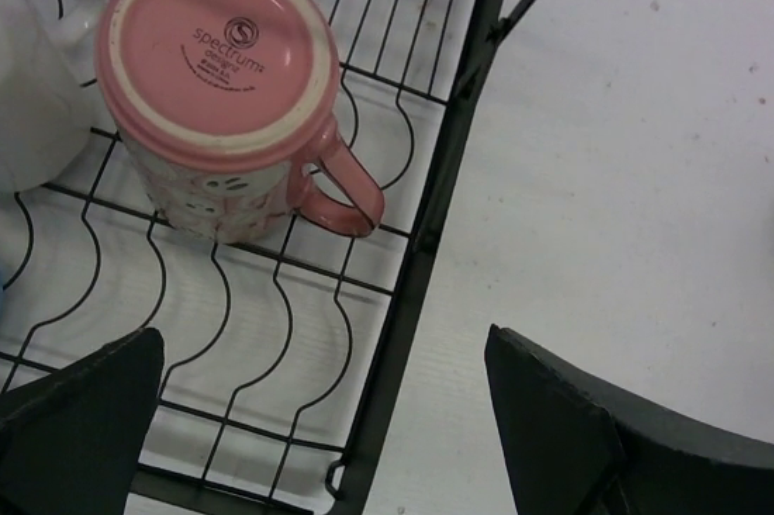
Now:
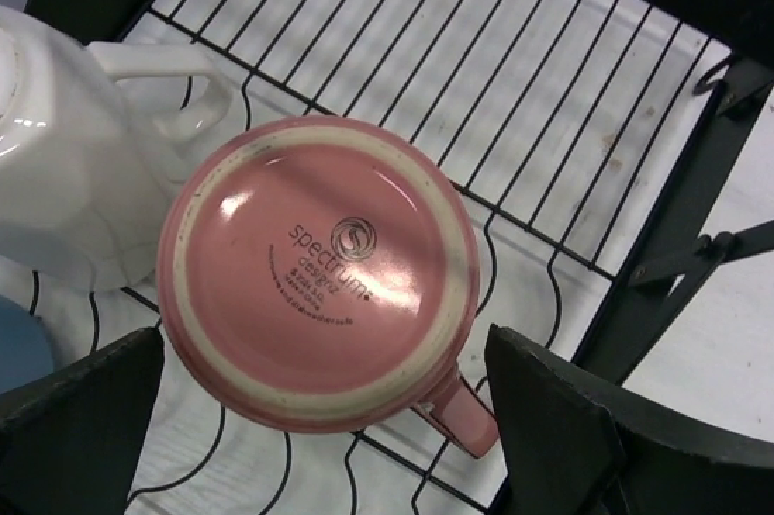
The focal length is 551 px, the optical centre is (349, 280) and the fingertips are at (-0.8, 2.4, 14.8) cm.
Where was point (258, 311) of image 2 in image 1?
[188, 89]
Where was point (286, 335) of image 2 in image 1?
[212, 101]
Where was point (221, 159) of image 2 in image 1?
out of view
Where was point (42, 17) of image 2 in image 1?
out of view
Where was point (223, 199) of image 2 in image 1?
[138, 13]
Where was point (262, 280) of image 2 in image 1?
[182, 69]
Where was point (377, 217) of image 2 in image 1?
[255, 15]
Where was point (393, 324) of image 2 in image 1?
[283, 84]
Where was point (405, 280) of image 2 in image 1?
[285, 55]
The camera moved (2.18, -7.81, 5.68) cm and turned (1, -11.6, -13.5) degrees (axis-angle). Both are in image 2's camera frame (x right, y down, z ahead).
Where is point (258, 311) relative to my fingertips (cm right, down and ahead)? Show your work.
Match in image 1: (188, 89)
Lens distortion: small
With the camera's turn undone = (188, 89) rotated by (-1, 11.6, 13.5) degrees = (349, 87)
Parallax in y = 87 - 311 = -224 px
Pixels from centre = 87 - 280 = -193 px
Depth = (focal length × move down - pixels from centre × move ahead) / parallax = (551 × (-7.81) - (-193) × 5.68) / (-224) = (-4303.31 - (-1096.24)) / (-224) = -3207.07 / (-224) = 14.3 cm
Right of the camera = (x - centre x) × depth / focal length = (258 - 349) × 14.3 / 551 = -2.4 cm
Down from the camera = (y - centre y) × depth / focal length = (311 - 280) × 14.3 / 551 = 0.8 cm
From the fingertips = (right, down, depth) - fingertips = (-2.4, 0.8, 14.3) - (-0.8, 2.4, 14.8) = (-1.6, -1.6, -0.5) cm
Is that point where the fingertips would close? maybe
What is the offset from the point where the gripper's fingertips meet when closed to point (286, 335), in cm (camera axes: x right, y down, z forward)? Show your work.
Match in image 1: (212, 101)
Lens distortion: small
With the camera's turn undone = (212, 101) rotated by (-1, 11.6, 13.5) degrees = (368, 102)
Parallax in y = 102 - 335 = -233 px
Pixels from centre = 102 - 280 = -178 px
Depth = (focal length × move down - pixels from centre × move ahead) / parallax = (551 × (-7.81) - (-178) × 5.68) / (-233) = (-4303.31 - (-1011.04)) / (-233) = -3292.27 / (-233) = 14.1 cm
Right of the camera = (x - centre x) × depth / focal length = (286 - 349) × 14.1 / 551 = -1.6 cm
Down from the camera = (y - centre y) × depth / focal length = (335 - 280) × 14.1 / 551 = 1.4 cm
From the fingertips = (right, down, depth) - fingertips = (-1.6, 1.4, 14.1) - (-0.8, 2.4, 14.8) = (-0.8, -1.0, -0.7) cm
Is that point where the fingertips would close? maybe
